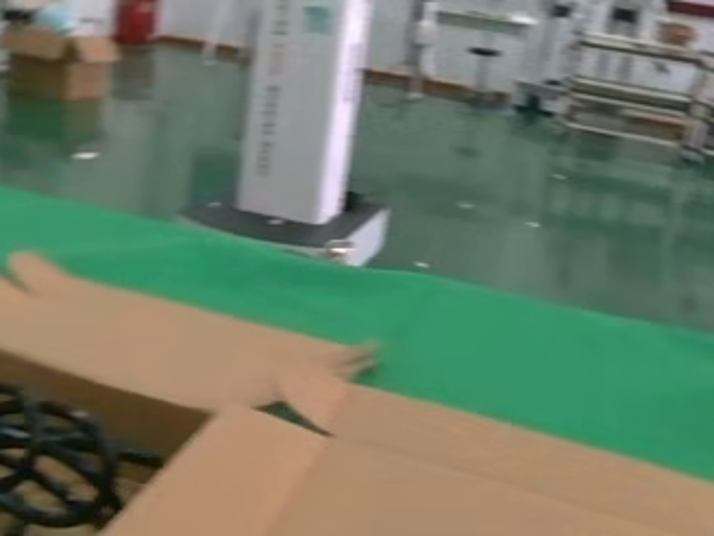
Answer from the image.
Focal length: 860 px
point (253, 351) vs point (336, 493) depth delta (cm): 23.1
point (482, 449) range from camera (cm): 42.2
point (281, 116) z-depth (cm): 256.4
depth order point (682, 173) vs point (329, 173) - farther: point (682, 173)
